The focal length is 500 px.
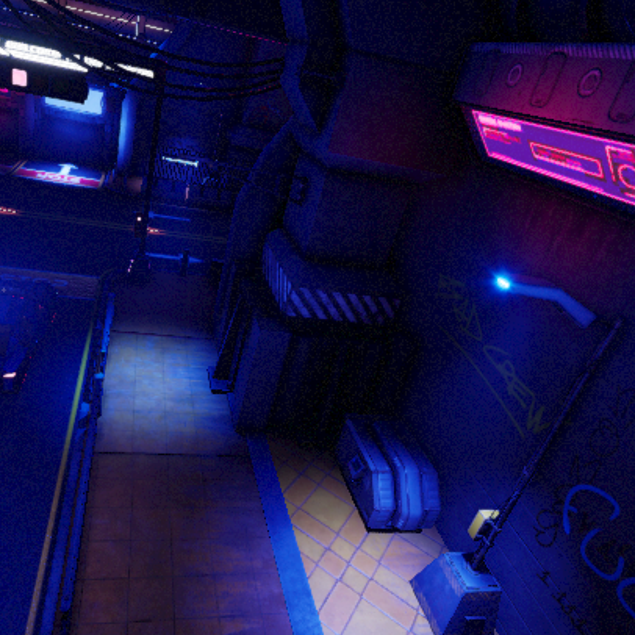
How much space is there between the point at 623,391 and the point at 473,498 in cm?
366

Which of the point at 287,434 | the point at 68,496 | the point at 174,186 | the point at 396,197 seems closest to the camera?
the point at 68,496

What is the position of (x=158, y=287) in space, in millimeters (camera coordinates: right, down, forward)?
(-5746, -1108, 17281)

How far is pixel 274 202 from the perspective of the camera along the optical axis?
522 inches

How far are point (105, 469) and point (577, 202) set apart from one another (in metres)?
9.63

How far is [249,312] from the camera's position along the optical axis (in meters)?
11.9

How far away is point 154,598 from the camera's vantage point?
25.2 ft

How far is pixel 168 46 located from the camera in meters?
27.1

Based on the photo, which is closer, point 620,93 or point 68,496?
point 620,93

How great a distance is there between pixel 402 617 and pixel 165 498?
4654 millimetres

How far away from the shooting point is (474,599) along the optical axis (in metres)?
8.55

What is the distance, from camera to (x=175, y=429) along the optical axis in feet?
36.6

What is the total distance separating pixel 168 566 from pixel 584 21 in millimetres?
10339

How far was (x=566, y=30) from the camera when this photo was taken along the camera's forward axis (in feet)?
27.0

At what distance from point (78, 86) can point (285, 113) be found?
16.0 meters

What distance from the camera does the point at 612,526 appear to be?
748 centimetres

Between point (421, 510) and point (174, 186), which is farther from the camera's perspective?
point (174, 186)

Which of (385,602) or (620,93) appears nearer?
(620,93)

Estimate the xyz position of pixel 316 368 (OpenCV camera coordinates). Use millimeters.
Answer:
(-93, 1143, 11526)

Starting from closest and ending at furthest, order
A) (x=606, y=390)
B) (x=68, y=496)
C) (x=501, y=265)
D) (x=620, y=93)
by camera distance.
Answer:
(x=620, y=93) < (x=606, y=390) < (x=68, y=496) < (x=501, y=265)

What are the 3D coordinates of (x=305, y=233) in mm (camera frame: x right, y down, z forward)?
(-325, -1858, 11056)

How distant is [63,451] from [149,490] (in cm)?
213

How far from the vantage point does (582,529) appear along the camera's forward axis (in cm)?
787
